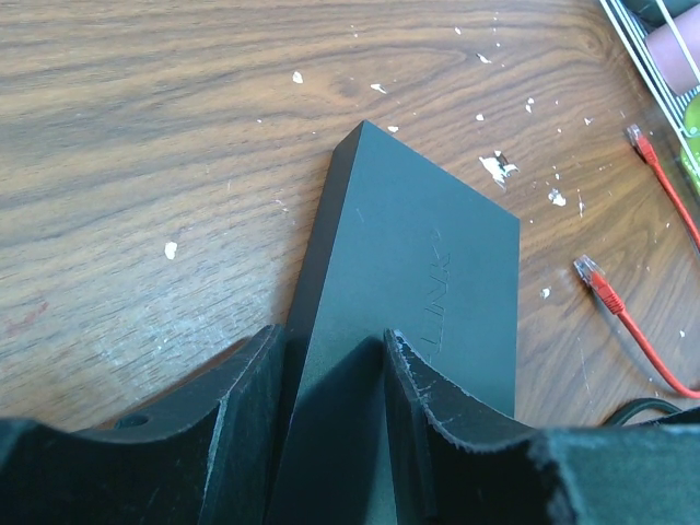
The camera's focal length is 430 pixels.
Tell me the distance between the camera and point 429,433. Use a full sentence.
From the lens, point 429,433 is about 0.067 meters away.
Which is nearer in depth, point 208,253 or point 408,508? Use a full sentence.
Checking point 208,253 against point 408,508, the one with less depth is point 408,508.
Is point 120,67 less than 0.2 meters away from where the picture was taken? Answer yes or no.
yes
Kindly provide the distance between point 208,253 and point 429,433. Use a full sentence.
A straight line from point 208,253 to point 429,433 would be 0.111 meters long.
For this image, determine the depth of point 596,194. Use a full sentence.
The camera depth at point 596,194 is 0.333 meters.
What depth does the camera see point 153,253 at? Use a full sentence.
Point 153,253 sits 0.142 meters from the camera.
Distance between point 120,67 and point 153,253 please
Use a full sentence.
Point 120,67 and point 153,253 are 0.071 meters apart.
